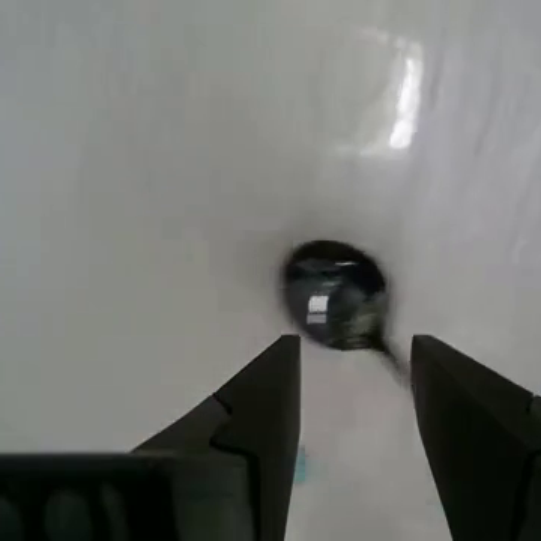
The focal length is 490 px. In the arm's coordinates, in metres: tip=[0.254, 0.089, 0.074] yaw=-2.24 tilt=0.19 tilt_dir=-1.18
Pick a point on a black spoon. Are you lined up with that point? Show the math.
Black spoon: pixel (332, 278)
Spot straight below the gripper: (325, 291)
Error right in the image ≈ 0.003 m
Error up in the image ≈ 0.005 m
Image right, in the arm's axes = (cos(yaw), sin(yaw)) = (cos(-2.24), sin(-2.24)) = (-0.620, -0.784)
Image up, in the arm's axes = (-sin(yaw), cos(yaw)) = (0.784, -0.620)
Move = error right × image right + error up × image up = 0.003 × (-0.620, -0.784) + 0.005 × (0.784, -0.620) = (0.002, -0.005) m
New position = tip + move = (0.254, 0.089) + (0.002, -0.005) = (0.256, 0.084) m
Distance to move = √(0.002² + (-0.005)²) = 0.005 m
Lined up (within 0.02 m)? 0.005 < 0.02, so yes
